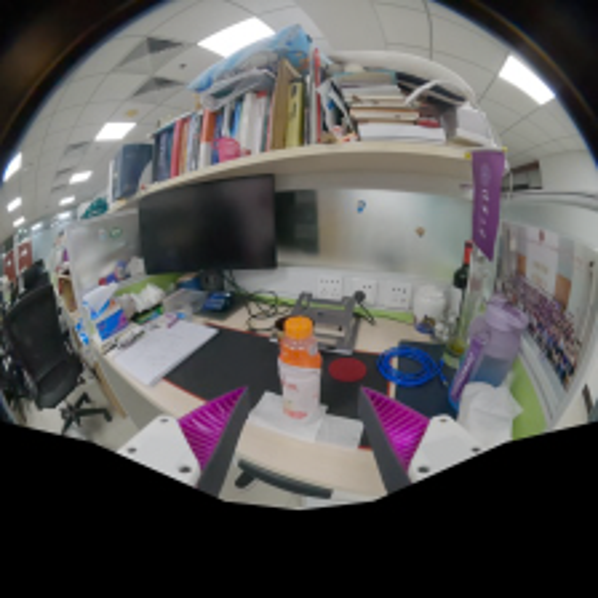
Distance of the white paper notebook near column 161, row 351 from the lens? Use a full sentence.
The white paper notebook near column 161, row 351 is at a depth of 0.568 meters.
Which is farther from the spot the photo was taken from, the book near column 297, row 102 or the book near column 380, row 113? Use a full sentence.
Between the book near column 297, row 102 and the book near column 380, row 113, the one lying at greater depth is the book near column 297, row 102.
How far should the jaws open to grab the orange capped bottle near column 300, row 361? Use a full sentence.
For the orange capped bottle near column 300, row 361, the width is 0.059 meters.
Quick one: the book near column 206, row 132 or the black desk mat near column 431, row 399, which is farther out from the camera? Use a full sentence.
Of the black desk mat near column 431, row 399 and the book near column 206, row 132, the more distant from the viewpoint is the book.
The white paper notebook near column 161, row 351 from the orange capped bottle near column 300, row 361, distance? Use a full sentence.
Measured in 3D, the distance from the white paper notebook near column 161, row 351 to the orange capped bottle near column 300, row 361 is 0.472 meters.
